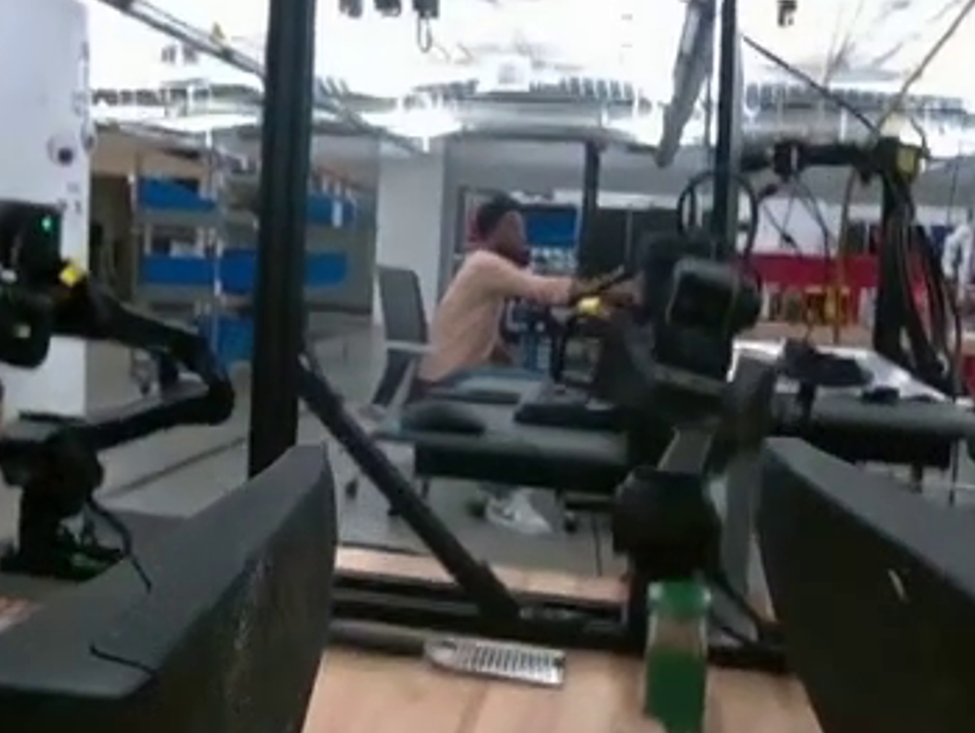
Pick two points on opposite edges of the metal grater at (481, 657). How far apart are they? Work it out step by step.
Physical size ≈ 11.7 cm
Endpoints: (427, 649), (565, 671)
Size in pixels = sqrt((565 - 427)^2 + (671 - 649)^2) = 140 px
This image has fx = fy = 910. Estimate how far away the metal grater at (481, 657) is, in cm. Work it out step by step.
Distance from the camera = focal length * physical size / size in pixels = 910 * 11.7 / 140 = 76.0 cm
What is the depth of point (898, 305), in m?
1.531
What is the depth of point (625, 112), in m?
5.075
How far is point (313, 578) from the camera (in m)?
0.092
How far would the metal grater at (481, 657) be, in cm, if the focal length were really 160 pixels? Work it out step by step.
Distance from the camera = focal length * physical size / size in pixels = 160 * 11.7 / 140 = 13.4 cm
